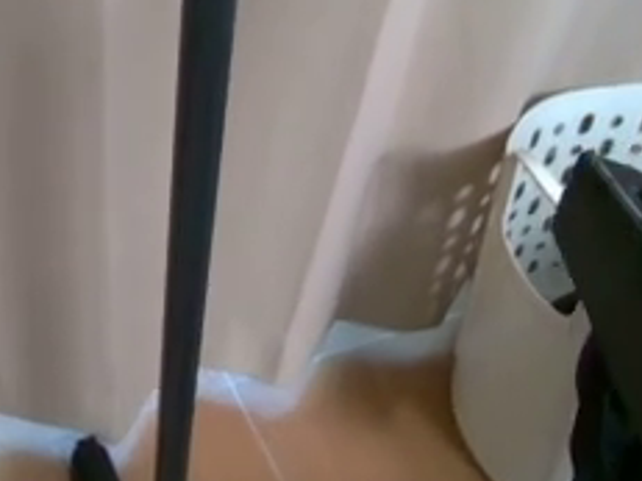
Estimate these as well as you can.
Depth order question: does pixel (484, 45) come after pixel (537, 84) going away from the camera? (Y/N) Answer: N.
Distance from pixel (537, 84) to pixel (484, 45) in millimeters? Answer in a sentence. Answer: A straight line from pixel (484, 45) to pixel (537, 84) would be 144 mm long.
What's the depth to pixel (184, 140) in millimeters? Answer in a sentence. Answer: Looking through the camera, pixel (184, 140) is about 406 mm away.
